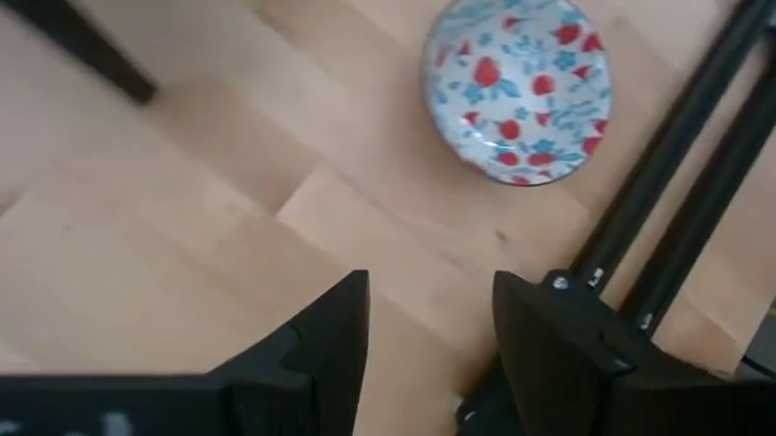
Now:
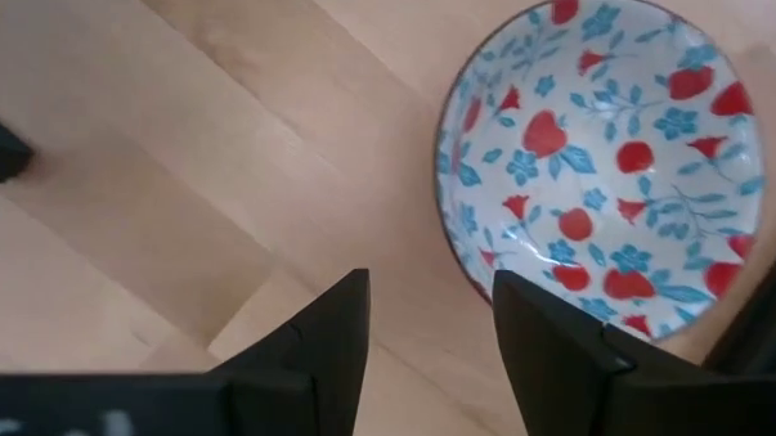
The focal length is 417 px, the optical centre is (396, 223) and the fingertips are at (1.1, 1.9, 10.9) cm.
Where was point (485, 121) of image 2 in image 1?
[449, 62]
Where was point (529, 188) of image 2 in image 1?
[479, 107]
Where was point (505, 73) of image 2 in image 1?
[460, 30]
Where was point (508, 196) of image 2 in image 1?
[466, 111]
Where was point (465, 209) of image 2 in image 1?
[440, 116]
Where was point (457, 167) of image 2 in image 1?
[434, 91]
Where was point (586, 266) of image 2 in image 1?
[517, 153]
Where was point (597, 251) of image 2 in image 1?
[524, 144]
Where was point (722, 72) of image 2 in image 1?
[585, 25]
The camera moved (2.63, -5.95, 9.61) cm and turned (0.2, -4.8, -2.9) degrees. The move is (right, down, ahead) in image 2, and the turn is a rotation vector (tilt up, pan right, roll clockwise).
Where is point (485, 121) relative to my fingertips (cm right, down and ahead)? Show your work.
In image 1: (449, 62)
Lens distortion: small
Without the rotation = (449, 62) rotated by (-0.2, 4.8, 2.9) degrees = (493, 65)
Shift in y = 65 − 121 = -56 px
Pixels from centre = 65 − 223 = -158 px
Depth = (focal length × move down − pixels from centre × move ahead) ÷ shift = (417 × (-5.95) − (-158) × 9.61) ÷ (-56) = (-2481.15 − (-1518.38)) ÷ (-56) = -962.77 ÷ (-56) = 17.2 cm
Right of the camera = (x − centre x) × depth ÷ focal length = (485 − 396) × 17.2 ÷ 417 = 3.7 cm
Down from the camera = (y − centre y) × depth ÷ focal length = (121 − 223) × 17.2 ÷ 417 = -4.2 cm
Offset = (right, down, depth) − fingertips = (3.7, -4.2, 17.2) − (1.1, 1.9, 10.9) = (2.6, -6.1, 6.3) cm
Between the fingers? no
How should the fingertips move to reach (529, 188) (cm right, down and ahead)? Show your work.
In image 1: (479, 107)
Lens distortion: small
Without the rotation = (479, 107) rotated by (-0.2, 4.8, 2.9) degrees = (522, 111)
Shift in y = 111 − 188 = -77 px
Pixels from centre = 111 − 223 = -112 px
Depth = (focal length × move down − pixels from centre × move ahead) ÷ shift = (417 × (-5.95) − (-112) × 9.61) ÷ (-77) = (-2481.15 − (-1076.32)) ÷ (-77) = -1404.83 ÷ (-77) = 18.2 cm
Right of the camera = (x − centre x) × depth ÷ focal length = (529 − 396) × 18.2 ÷ 417 = 5.8 cm
Down from the camera = (y − centre y) × depth ÷ focal length = (188 − 223) × 18.2 ÷ 417 = -1.5 cm
Offset = (right, down, depth) − fingertips = (5.8, -1.5, 18.2) − (1.1, 1.9, 10.9) = (4.7, -3.4, 7.3) cm
Between the fingers? no
